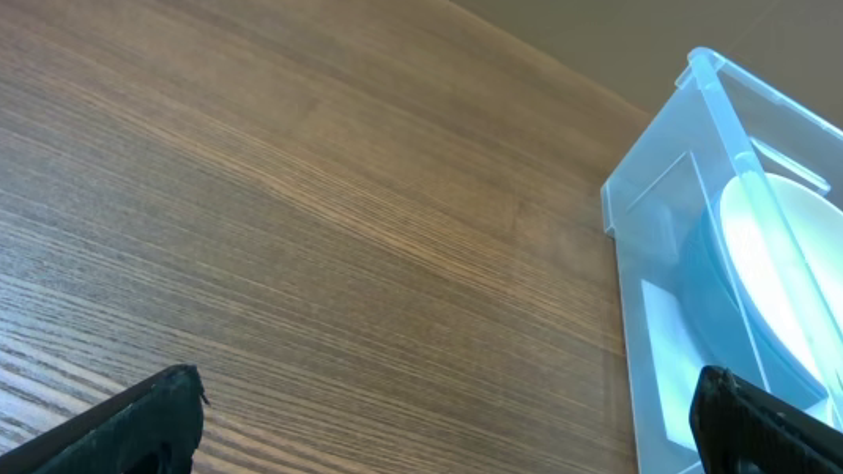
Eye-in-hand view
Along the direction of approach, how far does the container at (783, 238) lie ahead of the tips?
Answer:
Close to 0.134 m.
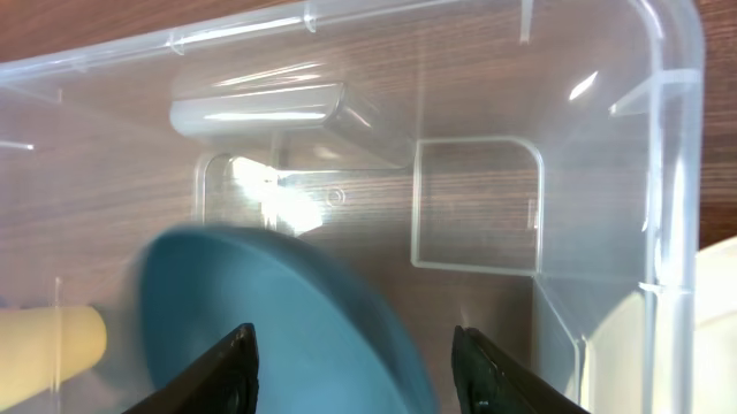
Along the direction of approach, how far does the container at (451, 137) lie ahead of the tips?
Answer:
Close to 0.145 m.
